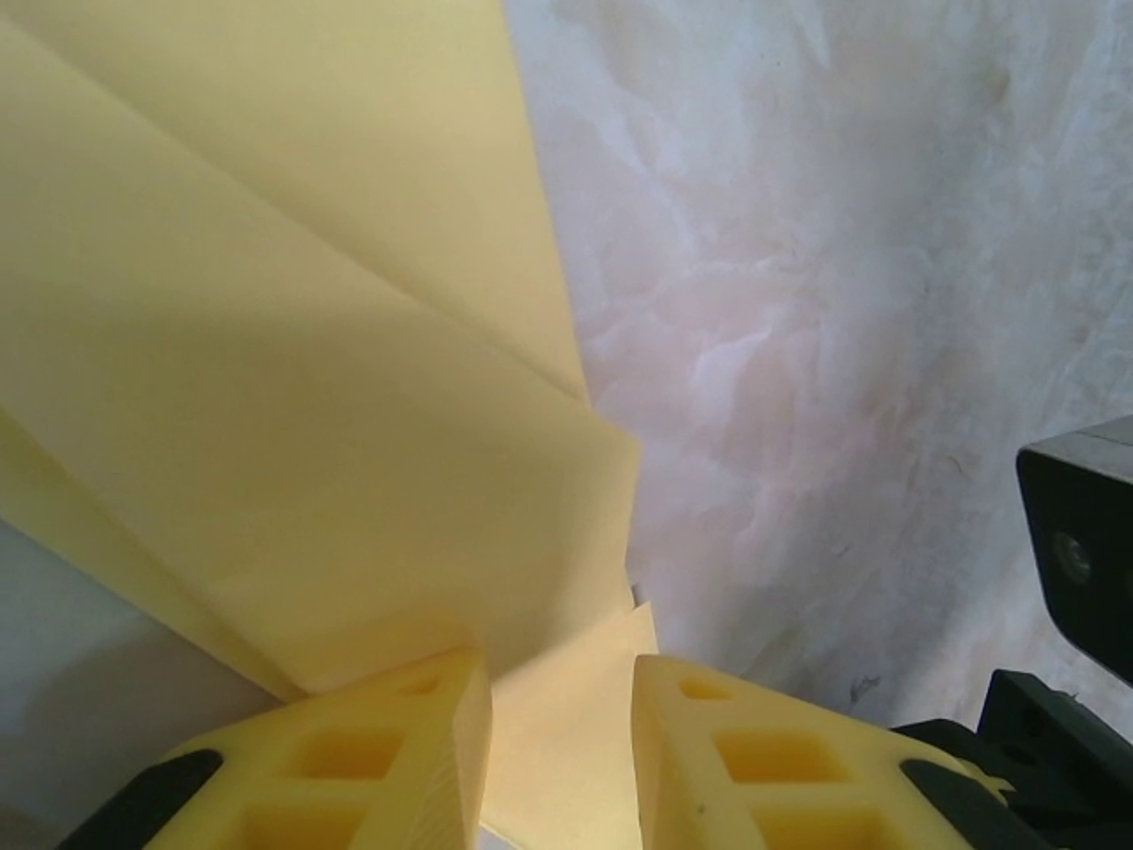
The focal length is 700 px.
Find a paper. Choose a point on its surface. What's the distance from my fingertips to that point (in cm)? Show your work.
Where the fingertips would meet: at (561, 685), depth ≈ 9.4 cm
Paper: at (351, 477), depth ≈ 7.6 cm
Ahead = object depth − fingertip depth = 7.6 − 9.4 = -1.8 cm
Right of the fingertips ≈ -2.3 cm
Down from the fingertips ≈ -2.9 cm
Straight-line distance = √(ahead² + right² + down²) = √((-1.8)² + (-2.3)² + (-2.9)²) = 4.1 cm
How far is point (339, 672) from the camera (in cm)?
7.9
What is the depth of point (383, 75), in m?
0.07
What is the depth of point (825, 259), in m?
0.13
